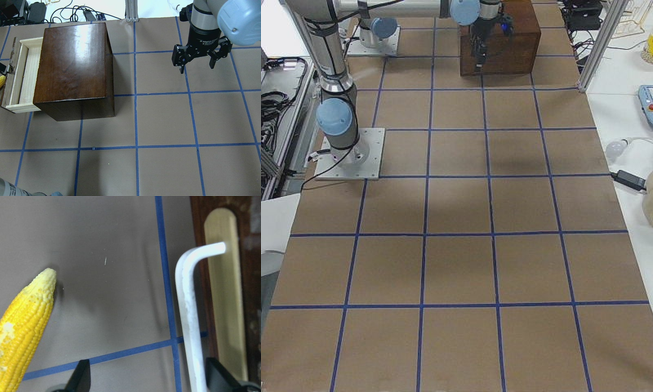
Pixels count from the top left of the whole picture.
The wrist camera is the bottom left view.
**Before approaching the pale metal handle @ [189, 318], how far must I move horizontally and vertically to be lined up?
a) 3 centimetres left; 5 centimetres down
b) 3 centimetres left; 5 centimetres up
c) 3 centimetres right; 5 centimetres up
d) 3 centimetres right; 5 centimetres down**
c

**i need the depth for the pale metal handle @ [189, 318]
a) 20 centimetres
b) 4 centimetres
c) 7 centimetres
d) 12 centimetres**
d

